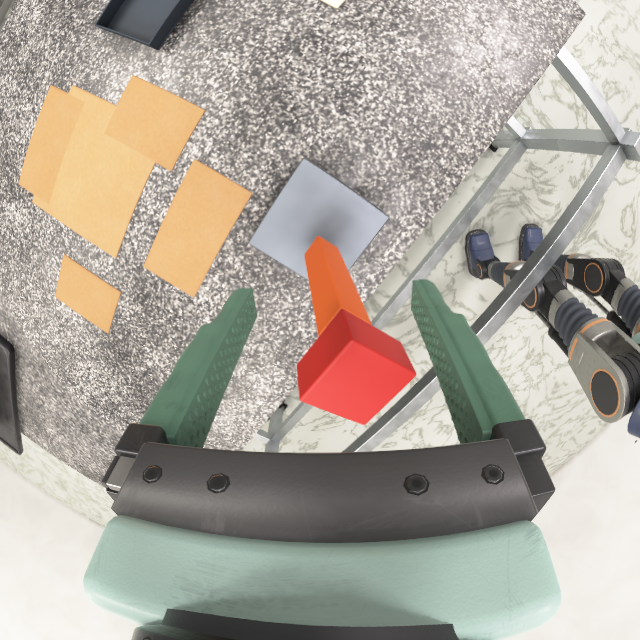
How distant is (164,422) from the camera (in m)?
0.084

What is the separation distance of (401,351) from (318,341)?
61mm

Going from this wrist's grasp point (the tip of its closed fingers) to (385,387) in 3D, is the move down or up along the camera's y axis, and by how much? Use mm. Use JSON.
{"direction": "down", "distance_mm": 58}

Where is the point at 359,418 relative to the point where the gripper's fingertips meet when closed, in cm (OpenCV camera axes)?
(2.3, 8.4, 7.0)

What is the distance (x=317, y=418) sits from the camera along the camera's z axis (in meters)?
1.588

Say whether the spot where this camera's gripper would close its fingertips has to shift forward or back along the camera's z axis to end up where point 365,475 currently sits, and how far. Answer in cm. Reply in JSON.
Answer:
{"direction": "back", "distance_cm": 11.2}

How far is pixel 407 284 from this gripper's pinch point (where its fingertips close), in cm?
87.6

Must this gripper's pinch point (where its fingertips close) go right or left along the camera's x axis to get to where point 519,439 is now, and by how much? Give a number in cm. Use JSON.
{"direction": "right", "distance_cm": 4.2}

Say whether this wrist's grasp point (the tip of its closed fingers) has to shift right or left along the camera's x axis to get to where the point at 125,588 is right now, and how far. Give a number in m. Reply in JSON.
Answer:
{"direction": "left", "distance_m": 0.038}

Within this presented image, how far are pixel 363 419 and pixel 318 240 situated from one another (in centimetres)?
20.7

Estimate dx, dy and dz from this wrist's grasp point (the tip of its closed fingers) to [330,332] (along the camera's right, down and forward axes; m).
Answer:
(0.001, 0.020, 0.060)

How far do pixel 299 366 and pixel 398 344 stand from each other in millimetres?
76

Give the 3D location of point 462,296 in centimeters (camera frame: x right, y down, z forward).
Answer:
(58.8, -9.7, 127.8)

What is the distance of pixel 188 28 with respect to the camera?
1.002 feet

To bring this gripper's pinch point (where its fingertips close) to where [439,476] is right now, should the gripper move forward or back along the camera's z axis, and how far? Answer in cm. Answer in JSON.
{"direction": "back", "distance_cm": 11.4}

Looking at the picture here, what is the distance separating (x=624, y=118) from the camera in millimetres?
841

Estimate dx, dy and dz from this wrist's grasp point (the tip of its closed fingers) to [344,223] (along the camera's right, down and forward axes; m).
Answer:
(0.024, -0.108, 0.230)

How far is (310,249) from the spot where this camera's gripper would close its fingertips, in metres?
0.216

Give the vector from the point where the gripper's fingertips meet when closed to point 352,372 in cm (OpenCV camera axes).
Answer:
(1.5, 4.5, 4.4)

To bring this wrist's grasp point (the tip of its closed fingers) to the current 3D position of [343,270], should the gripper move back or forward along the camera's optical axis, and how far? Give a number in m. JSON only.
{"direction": "forward", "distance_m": 0.147}
